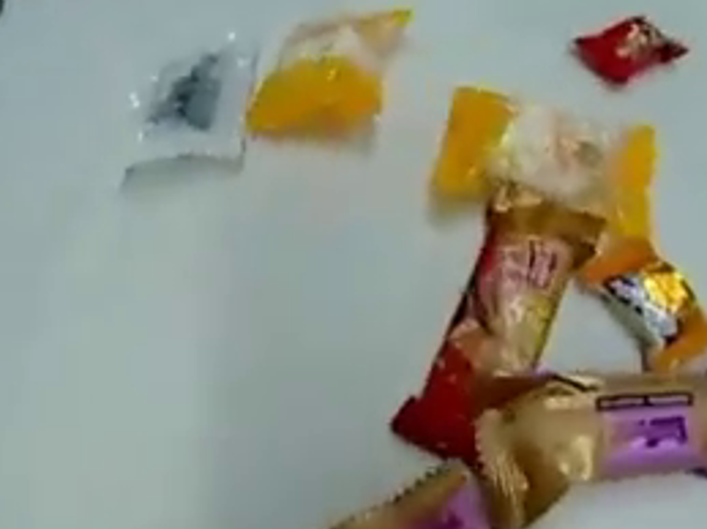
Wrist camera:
Where along the depth axis is pixel (53, 44), counting from the camera? In inches, please. -> 11.7 inches, roughly.
Where along the depth axis is pixel (607, 233), counting from the camera? In inches, please. -> 6.4 inches, roughly.
Where along the depth axis is pixel (550, 47), counting from the camera? In inches, please. -> 8.8 inches, roughly.
Where along the depth axis is pixel (506, 486), counting from the camera? In inches, please. -> 5.0 inches, roughly.
Where along the depth axis is pixel (481, 6), counting from the camera? In inches, please. -> 9.6 inches, roughly.
Where along the depth axis is pixel (468, 407), counting from the camera? In inches, please. -> 5.6 inches, roughly.
Tell me how far into the scene pixel (6, 85) sits, measured from the camera. In inches, please. -> That's 11.4 inches.
